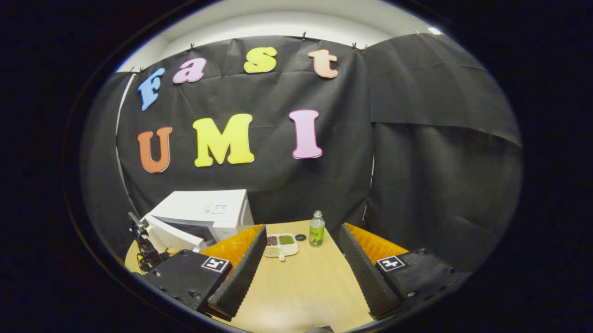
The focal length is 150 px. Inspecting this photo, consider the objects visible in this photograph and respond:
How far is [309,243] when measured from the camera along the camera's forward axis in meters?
0.602

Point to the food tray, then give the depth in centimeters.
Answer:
(280, 245), 57.4 centimeters

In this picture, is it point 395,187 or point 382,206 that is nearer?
point 395,187

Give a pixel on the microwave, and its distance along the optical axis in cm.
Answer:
[204, 210], 45.3 cm

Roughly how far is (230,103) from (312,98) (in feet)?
1.515

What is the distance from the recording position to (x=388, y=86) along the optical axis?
24.22 inches

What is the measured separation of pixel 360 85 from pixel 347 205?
0.930m

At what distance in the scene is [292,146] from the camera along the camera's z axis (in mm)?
804

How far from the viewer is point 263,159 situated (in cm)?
79.6

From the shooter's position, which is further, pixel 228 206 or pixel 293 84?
pixel 293 84

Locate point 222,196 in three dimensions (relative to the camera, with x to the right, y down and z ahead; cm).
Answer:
(-33.9, 13.3, 59.1)

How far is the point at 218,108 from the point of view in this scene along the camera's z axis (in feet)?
2.220

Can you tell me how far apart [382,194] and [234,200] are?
0.842 meters

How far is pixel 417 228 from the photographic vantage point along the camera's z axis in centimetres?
54.8

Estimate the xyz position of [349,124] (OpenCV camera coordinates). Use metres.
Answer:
(0.314, -0.316, 0.827)

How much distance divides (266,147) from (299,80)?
49.5 centimetres

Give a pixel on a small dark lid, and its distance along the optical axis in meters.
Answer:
(300, 237), 0.639 meters

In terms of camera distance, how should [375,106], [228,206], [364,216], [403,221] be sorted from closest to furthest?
[228,206]
[403,221]
[375,106]
[364,216]

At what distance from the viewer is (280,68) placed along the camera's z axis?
673 mm

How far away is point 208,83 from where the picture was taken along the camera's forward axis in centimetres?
60.4
